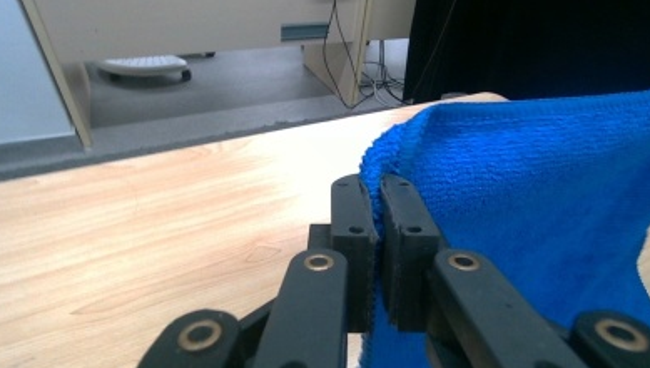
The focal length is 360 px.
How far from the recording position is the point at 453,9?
132.9 centimetres

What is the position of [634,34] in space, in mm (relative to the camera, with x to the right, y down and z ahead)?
(934, -452, 1066)

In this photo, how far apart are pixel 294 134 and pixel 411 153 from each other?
361 mm

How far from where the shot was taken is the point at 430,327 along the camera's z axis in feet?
0.25

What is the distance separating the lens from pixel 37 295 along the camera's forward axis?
269 mm

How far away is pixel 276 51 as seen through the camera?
2.27 meters

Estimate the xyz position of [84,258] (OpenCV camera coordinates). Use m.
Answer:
(-0.196, 0.061, 0.297)

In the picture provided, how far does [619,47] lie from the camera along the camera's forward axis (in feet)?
3.62

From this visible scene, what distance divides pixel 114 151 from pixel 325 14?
98.0cm

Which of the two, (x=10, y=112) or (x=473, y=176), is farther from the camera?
(x=10, y=112)

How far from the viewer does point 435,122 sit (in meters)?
0.12

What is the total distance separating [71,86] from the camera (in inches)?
50.30

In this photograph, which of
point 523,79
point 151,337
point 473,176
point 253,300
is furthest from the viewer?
point 523,79

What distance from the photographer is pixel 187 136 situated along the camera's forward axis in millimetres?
1468

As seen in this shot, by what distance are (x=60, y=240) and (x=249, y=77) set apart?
5.719 feet

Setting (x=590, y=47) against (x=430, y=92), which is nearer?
(x=590, y=47)

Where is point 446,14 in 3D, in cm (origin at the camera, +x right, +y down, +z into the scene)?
(46.4, -64.5, 136.2)

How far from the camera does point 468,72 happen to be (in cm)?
155.1

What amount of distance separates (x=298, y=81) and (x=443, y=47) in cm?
82.5

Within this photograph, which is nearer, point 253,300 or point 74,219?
point 253,300

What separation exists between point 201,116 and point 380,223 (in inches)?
64.11

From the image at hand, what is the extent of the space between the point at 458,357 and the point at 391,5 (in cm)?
177.7

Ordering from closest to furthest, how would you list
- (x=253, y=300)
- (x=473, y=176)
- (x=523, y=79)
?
(x=473, y=176) < (x=253, y=300) < (x=523, y=79)
